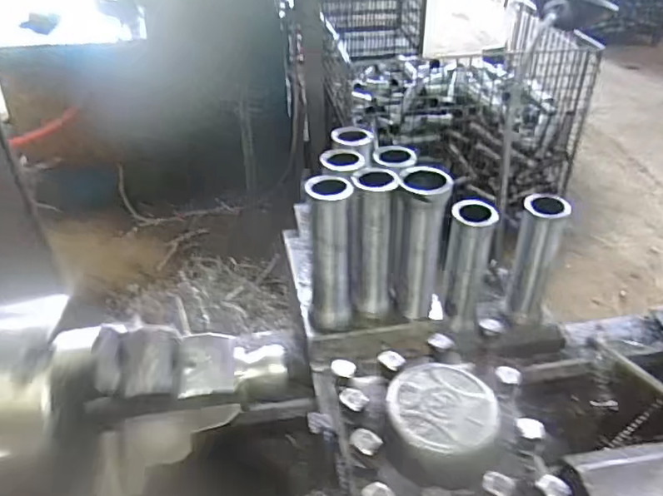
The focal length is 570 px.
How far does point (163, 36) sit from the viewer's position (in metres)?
2.414

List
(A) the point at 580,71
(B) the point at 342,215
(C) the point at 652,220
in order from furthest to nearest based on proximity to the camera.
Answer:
(C) the point at 652,220
(A) the point at 580,71
(B) the point at 342,215

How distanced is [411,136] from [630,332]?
1.419 meters

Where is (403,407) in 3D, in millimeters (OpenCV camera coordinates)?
(54, 121, 428)

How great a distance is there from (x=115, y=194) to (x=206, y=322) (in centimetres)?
146.0

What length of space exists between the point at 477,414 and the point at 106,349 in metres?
0.307

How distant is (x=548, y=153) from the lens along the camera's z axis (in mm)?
2198

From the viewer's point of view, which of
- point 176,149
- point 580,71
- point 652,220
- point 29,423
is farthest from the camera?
point 176,149

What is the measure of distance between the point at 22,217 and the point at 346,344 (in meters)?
0.552

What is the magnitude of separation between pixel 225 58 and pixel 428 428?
226.7cm

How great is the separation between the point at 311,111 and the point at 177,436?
192.6 cm

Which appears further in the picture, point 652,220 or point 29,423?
point 652,220

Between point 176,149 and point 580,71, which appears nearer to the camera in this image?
point 580,71

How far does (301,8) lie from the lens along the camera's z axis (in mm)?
2186

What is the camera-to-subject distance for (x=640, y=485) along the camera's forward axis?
50.2 cm

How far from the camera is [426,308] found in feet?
2.426

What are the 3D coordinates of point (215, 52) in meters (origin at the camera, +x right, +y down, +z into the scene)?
(-0.496, -0.838, 2.418)

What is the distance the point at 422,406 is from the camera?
0.428 m

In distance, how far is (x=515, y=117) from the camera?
213.4 cm

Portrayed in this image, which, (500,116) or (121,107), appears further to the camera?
(121,107)

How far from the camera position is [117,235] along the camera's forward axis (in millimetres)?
2379

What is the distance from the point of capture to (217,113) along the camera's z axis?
2.536m

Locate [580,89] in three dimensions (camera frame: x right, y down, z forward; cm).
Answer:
(90.8, -57.8, 206.2)
